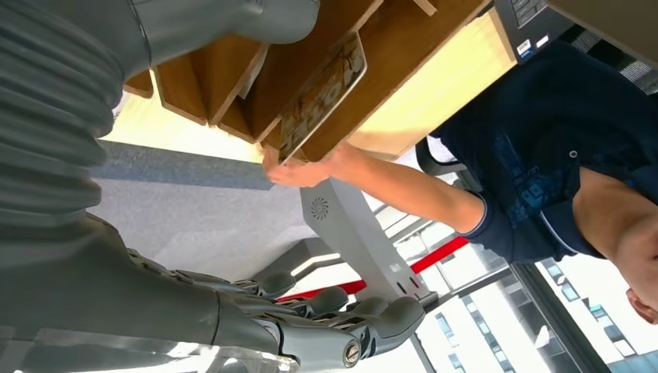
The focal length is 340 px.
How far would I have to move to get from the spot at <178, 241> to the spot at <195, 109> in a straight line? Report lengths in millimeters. I'd say 2096 millimeters.
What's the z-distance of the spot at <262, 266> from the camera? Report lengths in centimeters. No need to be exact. It's 299 centimeters away.
